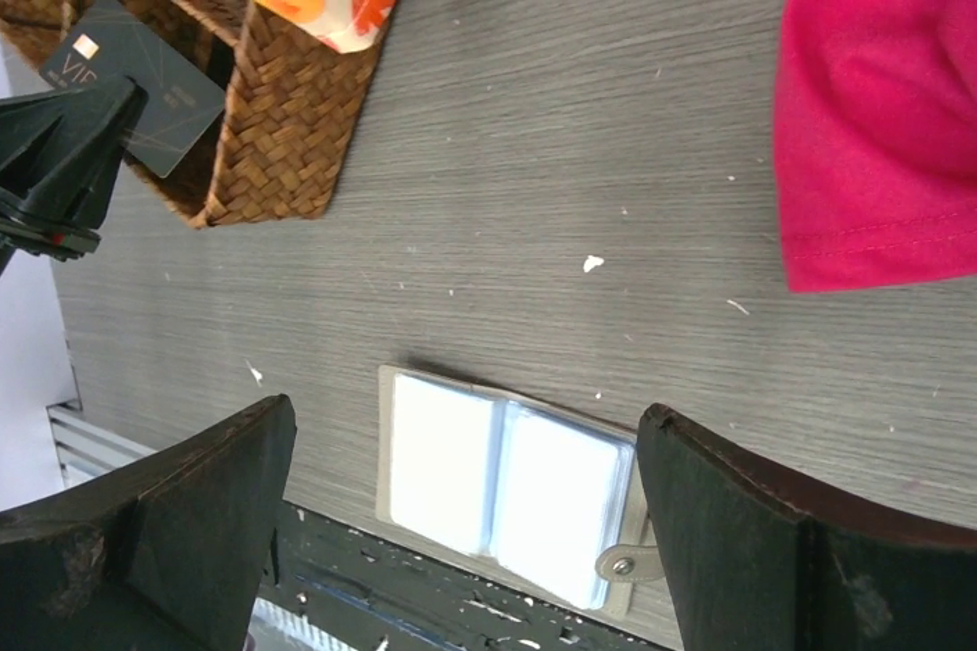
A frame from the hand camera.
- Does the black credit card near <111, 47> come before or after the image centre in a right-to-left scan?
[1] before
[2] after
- [2]
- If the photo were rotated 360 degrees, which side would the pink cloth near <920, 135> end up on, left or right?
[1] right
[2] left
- [1]
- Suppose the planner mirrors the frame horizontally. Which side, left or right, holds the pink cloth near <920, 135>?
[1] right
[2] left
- [2]
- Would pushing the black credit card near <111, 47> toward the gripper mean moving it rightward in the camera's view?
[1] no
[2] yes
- [2]
